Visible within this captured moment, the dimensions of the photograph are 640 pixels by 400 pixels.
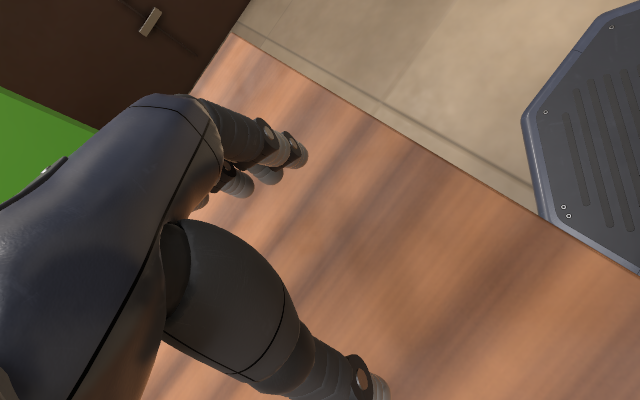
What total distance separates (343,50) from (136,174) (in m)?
1.349

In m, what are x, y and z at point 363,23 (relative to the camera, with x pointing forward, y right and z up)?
(1.348, 0.133, 0.541)

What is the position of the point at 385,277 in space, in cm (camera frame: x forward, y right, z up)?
(22.5, 3.4, -4.0)

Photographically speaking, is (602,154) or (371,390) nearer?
(371,390)

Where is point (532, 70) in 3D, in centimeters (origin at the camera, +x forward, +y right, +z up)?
(101.5, 49.0, 29.9)

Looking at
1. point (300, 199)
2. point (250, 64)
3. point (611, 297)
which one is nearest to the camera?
point (611, 297)

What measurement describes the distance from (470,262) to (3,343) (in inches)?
7.19

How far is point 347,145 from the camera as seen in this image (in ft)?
0.865

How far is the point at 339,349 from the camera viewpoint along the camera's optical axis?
0.745 feet

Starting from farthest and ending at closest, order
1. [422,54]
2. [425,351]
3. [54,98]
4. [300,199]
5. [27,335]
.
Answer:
[54,98] → [422,54] → [300,199] → [425,351] → [27,335]

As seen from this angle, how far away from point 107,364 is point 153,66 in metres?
1.725

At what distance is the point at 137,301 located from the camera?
79 millimetres

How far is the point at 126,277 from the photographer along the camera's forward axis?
79 millimetres

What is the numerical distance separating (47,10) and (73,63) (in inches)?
6.75

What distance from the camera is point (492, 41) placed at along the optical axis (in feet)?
3.583

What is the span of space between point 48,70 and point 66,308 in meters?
1.640

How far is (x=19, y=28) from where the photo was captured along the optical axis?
131.1 centimetres

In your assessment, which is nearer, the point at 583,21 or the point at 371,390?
the point at 371,390

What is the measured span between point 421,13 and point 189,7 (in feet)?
2.773

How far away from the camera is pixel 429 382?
19.8 cm

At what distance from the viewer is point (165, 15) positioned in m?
1.545

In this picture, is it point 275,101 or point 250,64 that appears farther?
point 250,64

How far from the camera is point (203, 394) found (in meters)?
0.267
